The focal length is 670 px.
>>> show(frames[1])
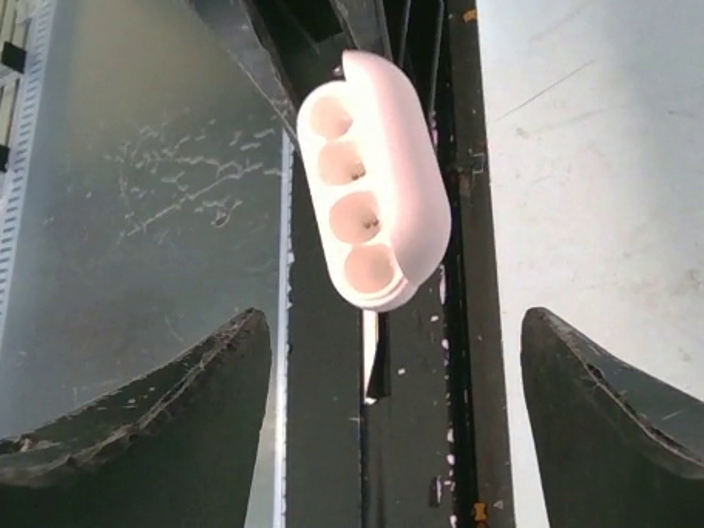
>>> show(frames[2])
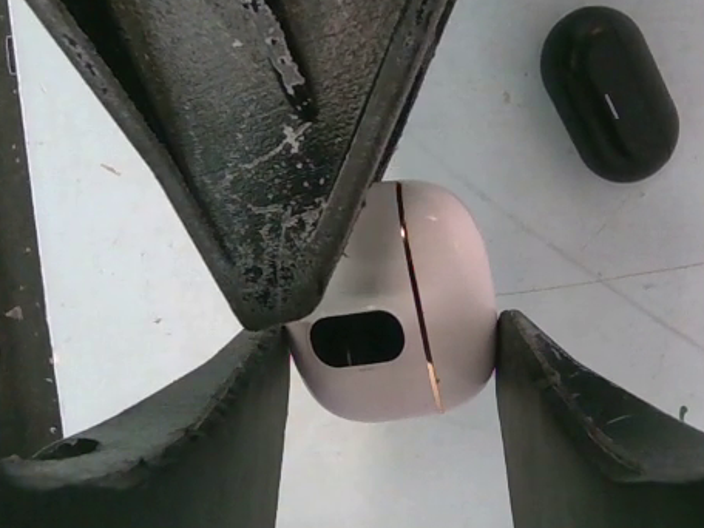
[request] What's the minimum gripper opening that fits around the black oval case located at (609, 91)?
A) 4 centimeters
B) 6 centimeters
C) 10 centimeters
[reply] A
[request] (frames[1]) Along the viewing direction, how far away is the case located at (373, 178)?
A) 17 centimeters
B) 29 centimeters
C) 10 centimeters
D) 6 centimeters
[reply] A
